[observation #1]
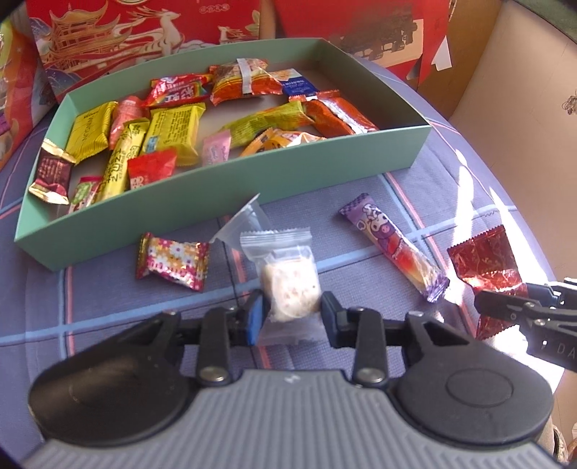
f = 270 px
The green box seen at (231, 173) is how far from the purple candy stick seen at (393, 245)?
13.3cm
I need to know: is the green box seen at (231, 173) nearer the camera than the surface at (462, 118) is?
Yes
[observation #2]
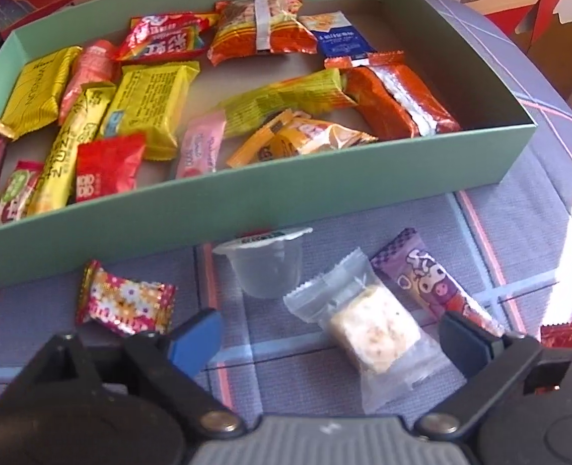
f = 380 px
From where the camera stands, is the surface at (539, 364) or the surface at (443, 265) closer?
The surface at (539, 364)
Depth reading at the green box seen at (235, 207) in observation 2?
18.1cm
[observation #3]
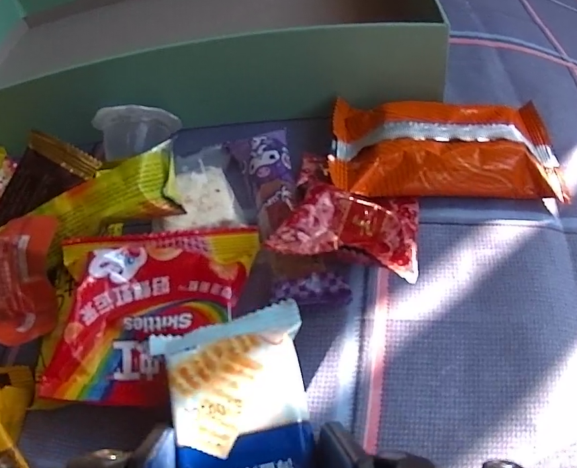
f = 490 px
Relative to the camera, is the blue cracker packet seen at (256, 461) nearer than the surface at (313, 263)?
Yes
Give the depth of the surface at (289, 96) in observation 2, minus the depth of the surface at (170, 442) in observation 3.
10.7cm
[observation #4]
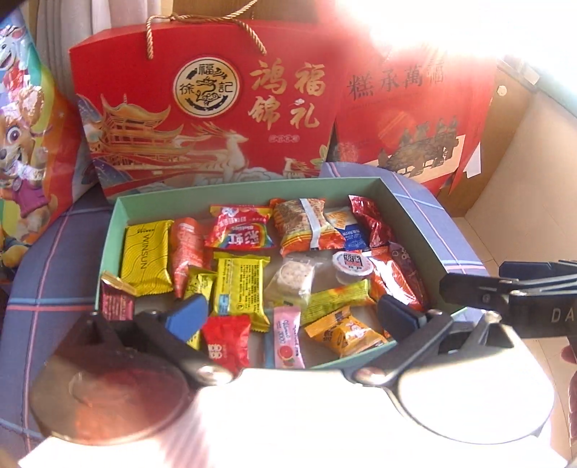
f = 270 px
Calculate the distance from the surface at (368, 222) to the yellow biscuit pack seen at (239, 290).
19.5cm
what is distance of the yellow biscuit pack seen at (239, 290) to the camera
26.8cm
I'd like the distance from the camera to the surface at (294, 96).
28.0cm
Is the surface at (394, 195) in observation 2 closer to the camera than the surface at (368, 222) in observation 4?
Yes
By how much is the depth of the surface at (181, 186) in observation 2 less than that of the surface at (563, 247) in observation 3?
4.1cm
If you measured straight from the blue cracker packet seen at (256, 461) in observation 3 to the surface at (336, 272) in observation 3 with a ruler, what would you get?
9.4cm
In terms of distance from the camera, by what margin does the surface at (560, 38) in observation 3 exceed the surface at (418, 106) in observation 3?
10.7cm
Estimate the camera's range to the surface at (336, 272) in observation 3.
20.0cm
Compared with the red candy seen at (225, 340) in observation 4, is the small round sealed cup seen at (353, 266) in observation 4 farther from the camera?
Yes
